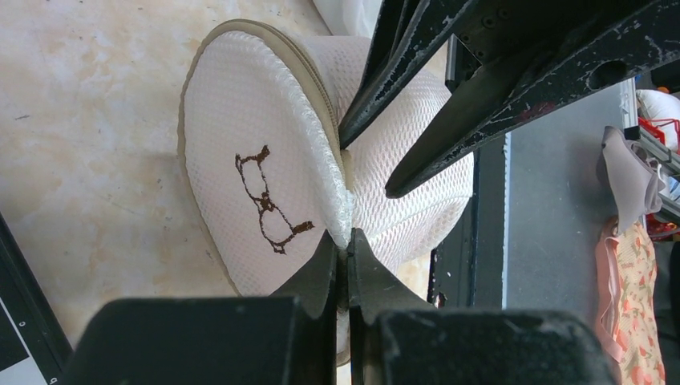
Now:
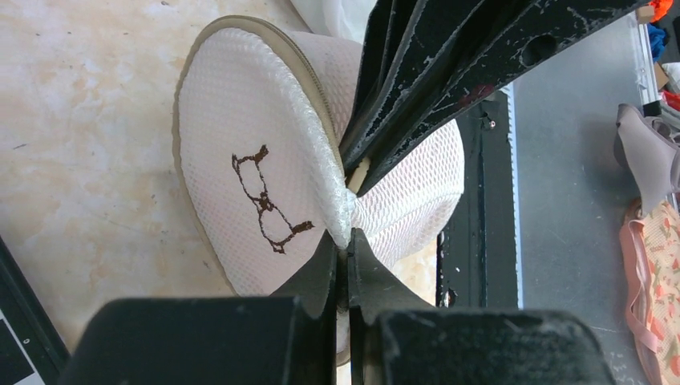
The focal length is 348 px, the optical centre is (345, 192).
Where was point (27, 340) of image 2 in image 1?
[23, 323]
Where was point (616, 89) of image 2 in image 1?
[602, 111]
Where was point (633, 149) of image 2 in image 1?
[614, 170]
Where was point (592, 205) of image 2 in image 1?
[574, 220]
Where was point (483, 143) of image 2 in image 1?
[481, 154]
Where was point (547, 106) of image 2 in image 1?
[540, 121]
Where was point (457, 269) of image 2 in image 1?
[448, 273]
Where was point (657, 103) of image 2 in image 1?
[637, 128]
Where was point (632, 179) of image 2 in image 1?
[610, 198]
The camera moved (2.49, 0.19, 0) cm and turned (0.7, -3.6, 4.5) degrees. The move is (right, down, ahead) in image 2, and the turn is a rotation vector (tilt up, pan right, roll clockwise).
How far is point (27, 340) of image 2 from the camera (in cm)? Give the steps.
Same point in image 1: (23, 323)
Lens distortion: small
With the camera's turn undone = (23, 323) rotated by (-0.7, 3.6, -4.5) degrees = (71, 344)
Parallax in x = 71 - 27 = 44 px
Pixels from centre = 71 - 345 = -274 px
Depth = (focal length * move right - pixels from centre * move ahead) / parallax = (348 * 2.49 - (-274) * 0) / 44 = (866.52 - 0) / 44 = 866.52 / 44 = 19.7 cm
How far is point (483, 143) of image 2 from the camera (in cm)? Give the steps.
Same point in image 1: (481, 154)
Lens distortion: small
With the camera's turn undone = (481, 154) rotated by (-0.7, 3.6, -4.5) degrees = (503, 146)
Parallax in x = 503 - 483 = 20 px
Pixels from centre = 503 - 345 = 158 px
Depth = (focal length * move right - pixels from centre * move ahead) / parallax = (348 * 2.49 - 158 * 0) / 20 = (866.52 - 0) / 20 = 866.52 / 20 = 43.3 cm
